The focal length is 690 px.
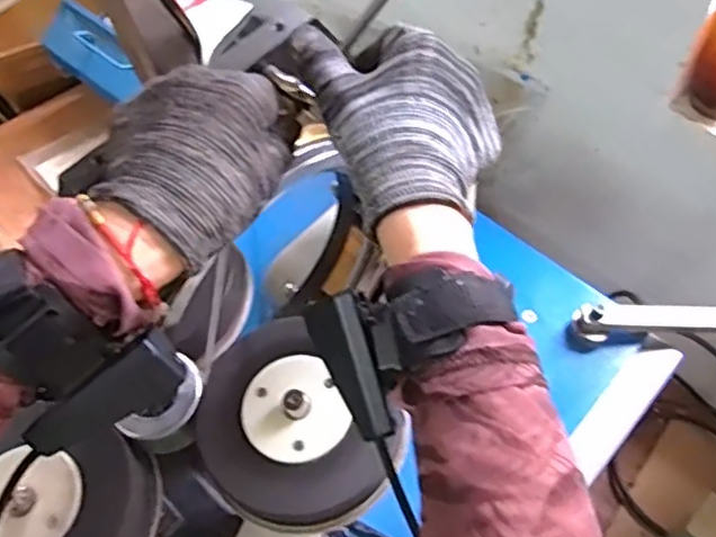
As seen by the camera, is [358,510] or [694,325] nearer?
[358,510]

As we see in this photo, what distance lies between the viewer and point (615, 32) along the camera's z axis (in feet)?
2.382

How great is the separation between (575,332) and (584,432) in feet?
0.325

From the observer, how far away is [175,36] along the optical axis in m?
0.352

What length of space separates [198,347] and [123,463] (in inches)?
3.53

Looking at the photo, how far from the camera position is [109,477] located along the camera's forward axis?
0.433 meters

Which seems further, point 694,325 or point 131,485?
point 694,325

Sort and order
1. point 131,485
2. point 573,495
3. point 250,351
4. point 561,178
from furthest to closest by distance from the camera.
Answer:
point 561,178 > point 250,351 > point 131,485 > point 573,495

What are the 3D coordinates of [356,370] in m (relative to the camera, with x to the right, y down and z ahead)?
(-0.001, 0.047, 0.320)

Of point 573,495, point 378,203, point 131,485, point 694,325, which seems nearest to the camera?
point 573,495

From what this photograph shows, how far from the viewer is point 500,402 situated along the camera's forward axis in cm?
26.6

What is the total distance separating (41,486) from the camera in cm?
43.5

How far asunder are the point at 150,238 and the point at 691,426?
81.1 centimetres

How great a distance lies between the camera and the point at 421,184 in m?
0.305

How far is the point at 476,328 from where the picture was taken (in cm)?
27.7

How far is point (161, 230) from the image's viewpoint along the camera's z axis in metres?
0.298

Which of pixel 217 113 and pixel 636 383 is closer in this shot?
pixel 217 113

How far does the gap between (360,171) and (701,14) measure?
0.498 meters

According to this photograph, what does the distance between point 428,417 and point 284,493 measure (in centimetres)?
18.9

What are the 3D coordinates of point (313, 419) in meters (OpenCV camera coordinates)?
(-0.029, 0.098, 0.451)

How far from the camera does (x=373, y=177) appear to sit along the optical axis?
0.312 metres

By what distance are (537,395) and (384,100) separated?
152 millimetres

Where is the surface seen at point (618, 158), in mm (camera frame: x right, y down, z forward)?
(317, -134, 825)
